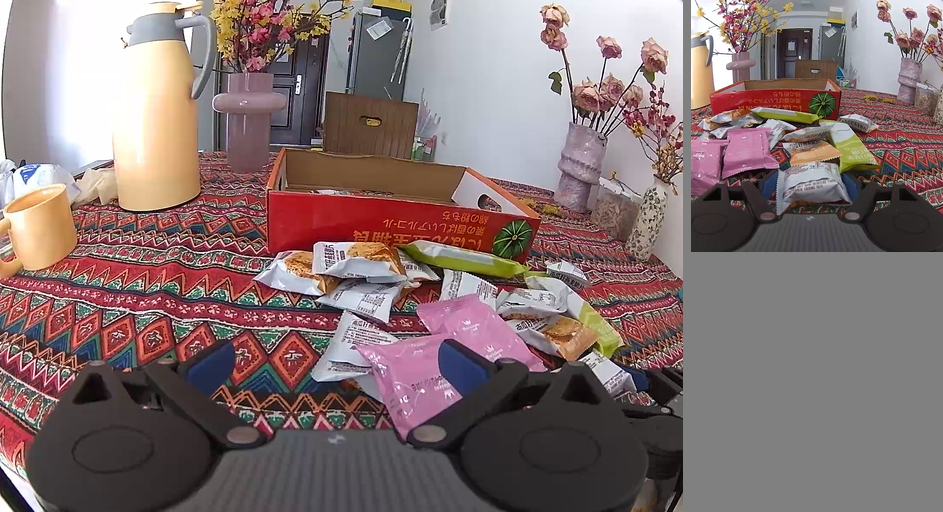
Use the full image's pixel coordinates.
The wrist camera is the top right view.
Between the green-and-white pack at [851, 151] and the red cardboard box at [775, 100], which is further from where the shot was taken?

Depth comparison of the red cardboard box at [775, 100] and the green-and-white pack at [851, 151]: the farther is the red cardboard box.

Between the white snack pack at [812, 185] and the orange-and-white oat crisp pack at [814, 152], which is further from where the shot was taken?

Depth comparison of the orange-and-white oat crisp pack at [814, 152] and the white snack pack at [812, 185]: the farther is the orange-and-white oat crisp pack.

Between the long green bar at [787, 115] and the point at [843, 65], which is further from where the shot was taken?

Depth comparison of the point at [843, 65] and the long green bar at [787, 115]: the farther is the point at [843, 65].

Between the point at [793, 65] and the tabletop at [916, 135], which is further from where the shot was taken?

Depth comparison of the tabletop at [916, 135] and the point at [793, 65]: the farther is the point at [793, 65].

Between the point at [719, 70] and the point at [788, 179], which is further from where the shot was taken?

Depth comparison of the point at [788, 179] and the point at [719, 70]: the farther is the point at [719, 70].

